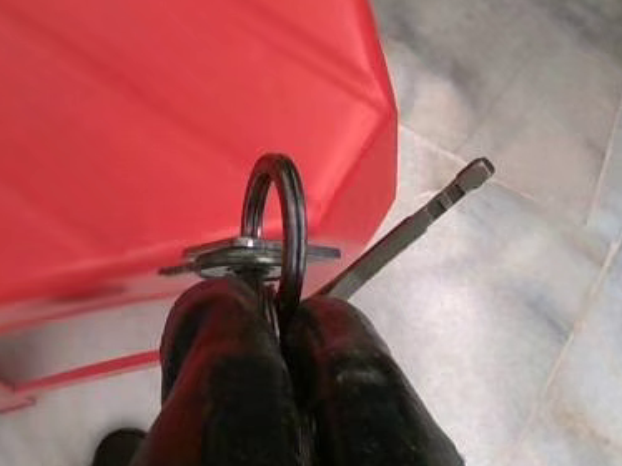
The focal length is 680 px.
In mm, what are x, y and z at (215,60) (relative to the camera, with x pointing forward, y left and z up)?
(249, 36, 63)

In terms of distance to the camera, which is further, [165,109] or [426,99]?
[426,99]

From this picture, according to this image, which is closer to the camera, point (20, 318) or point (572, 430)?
point (20, 318)

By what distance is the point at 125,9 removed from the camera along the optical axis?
0.810 feet

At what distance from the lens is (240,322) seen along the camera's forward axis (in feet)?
0.249

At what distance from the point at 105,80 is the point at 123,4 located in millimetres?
30

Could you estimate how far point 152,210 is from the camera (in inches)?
9.21

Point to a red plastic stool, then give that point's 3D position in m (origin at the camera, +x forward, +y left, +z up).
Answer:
[29,110], at (0.234, 0.101, 0.044)

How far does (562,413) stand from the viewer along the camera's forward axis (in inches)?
27.41

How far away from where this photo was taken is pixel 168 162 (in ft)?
0.781

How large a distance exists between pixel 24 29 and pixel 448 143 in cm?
55.0

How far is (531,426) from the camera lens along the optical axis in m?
0.688

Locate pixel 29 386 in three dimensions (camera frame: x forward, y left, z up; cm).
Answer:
(52.3, 23.2, -12.6)

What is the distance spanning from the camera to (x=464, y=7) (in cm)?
76.7

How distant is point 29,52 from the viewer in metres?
0.238

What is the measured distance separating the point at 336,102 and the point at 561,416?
1.816 feet

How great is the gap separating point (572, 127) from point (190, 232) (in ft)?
2.036

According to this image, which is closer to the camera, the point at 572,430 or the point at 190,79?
the point at 190,79
